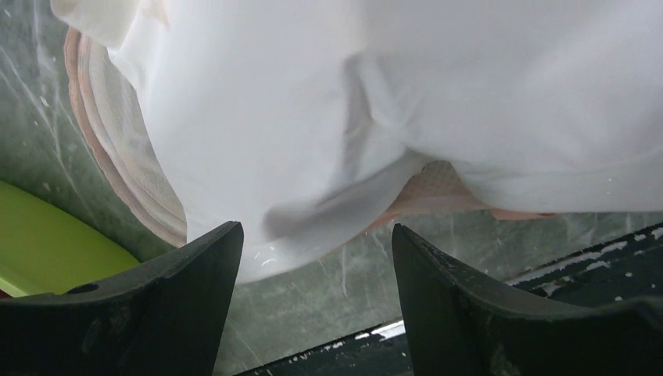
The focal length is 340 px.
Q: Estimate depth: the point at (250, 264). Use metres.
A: 0.172 m
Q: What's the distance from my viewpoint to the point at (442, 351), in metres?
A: 0.085 m
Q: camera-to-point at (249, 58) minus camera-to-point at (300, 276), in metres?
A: -0.098 m
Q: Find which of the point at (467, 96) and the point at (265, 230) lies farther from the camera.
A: the point at (265, 230)
